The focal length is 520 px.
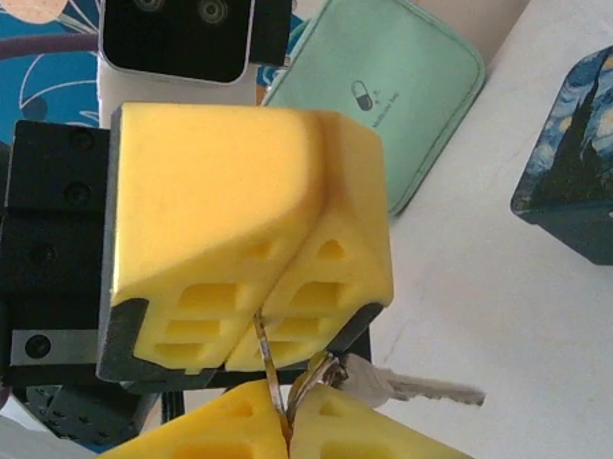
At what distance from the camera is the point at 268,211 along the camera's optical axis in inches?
2.77

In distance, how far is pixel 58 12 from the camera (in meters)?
0.665

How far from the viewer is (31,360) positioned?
0.127m

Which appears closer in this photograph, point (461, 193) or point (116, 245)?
point (116, 245)

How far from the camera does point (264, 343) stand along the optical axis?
0.095 meters

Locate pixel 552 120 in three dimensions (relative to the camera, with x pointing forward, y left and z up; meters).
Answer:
(0.367, -0.171, 0.076)

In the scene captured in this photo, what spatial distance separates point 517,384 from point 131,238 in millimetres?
358

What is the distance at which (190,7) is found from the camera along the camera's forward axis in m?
0.145

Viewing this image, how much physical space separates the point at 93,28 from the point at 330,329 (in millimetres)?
706

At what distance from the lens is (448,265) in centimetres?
53.0

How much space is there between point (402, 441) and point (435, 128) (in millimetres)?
645

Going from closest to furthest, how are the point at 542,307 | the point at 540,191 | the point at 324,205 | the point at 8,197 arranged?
the point at 324,205
the point at 8,197
the point at 540,191
the point at 542,307

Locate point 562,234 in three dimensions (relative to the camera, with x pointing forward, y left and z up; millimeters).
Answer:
(342, -165, -3)

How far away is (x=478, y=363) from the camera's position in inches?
16.36

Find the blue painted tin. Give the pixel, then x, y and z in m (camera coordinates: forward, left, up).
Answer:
[607, 147], at (0.305, -0.173, 0.048)

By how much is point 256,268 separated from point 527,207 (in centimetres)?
30.2

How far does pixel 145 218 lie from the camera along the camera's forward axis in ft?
0.249

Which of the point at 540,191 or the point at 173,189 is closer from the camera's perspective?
the point at 173,189

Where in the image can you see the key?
[415, 391]
